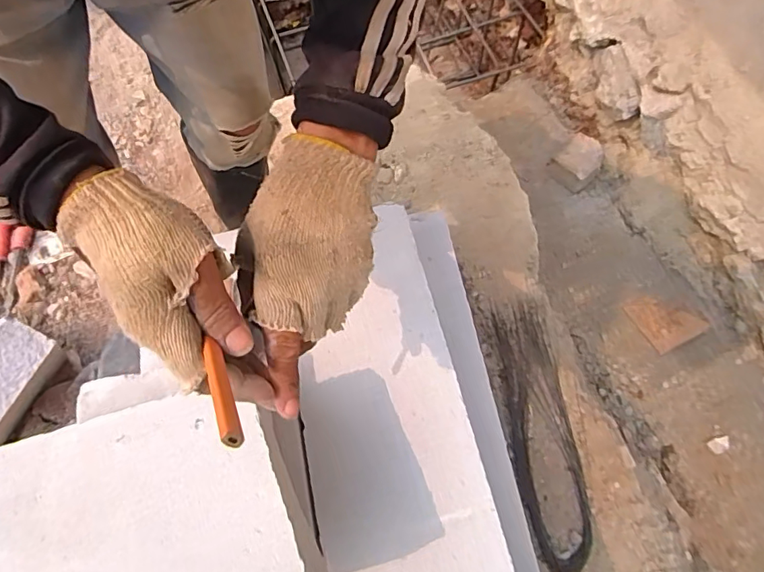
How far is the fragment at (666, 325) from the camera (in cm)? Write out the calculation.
Edge pixels: (637, 296), (678, 348)
Physical size ≈ 15.7 cm
Apparent size = sqrt((678 - 637)^2 + (348 - 296)^2) = 66 px
Focal length ≈ 510 px
Depth = focal length * physical size / apparent size = 510 * 15.7 / 66 = 121.3 cm
